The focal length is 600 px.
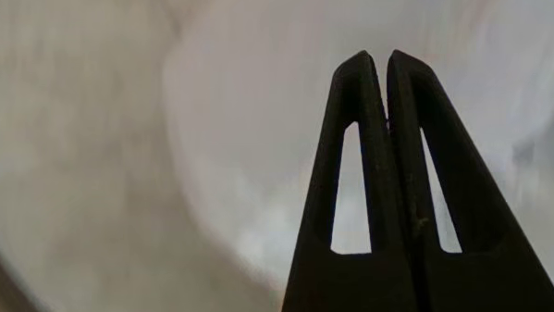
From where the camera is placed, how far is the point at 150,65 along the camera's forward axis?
57.4 cm

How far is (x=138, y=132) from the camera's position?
610mm

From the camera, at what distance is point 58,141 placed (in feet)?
2.04

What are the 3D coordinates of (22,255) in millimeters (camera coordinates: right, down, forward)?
(-277, 106, 697)

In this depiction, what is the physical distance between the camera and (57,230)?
0.68m

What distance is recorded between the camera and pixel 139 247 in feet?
2.22

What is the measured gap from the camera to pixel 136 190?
25.31 inches

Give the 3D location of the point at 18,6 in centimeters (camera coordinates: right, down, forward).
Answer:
(-23.4, -13.8, 55.7)

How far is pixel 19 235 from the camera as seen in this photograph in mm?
686

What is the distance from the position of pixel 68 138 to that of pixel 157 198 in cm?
10.7

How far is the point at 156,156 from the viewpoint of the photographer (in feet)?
2.04

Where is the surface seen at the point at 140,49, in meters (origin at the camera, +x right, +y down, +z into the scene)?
(-0.127, -0.101, 0.567)

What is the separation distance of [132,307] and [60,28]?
33.0 cm

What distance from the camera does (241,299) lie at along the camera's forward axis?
69.9 centimetres
